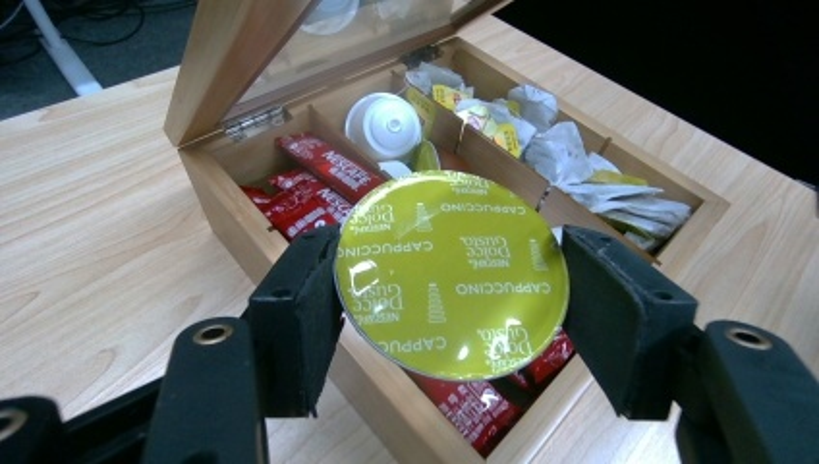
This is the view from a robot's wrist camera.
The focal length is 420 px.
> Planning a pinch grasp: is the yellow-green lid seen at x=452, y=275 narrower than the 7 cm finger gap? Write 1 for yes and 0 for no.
1
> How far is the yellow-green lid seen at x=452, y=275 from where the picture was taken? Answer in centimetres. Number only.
8.1
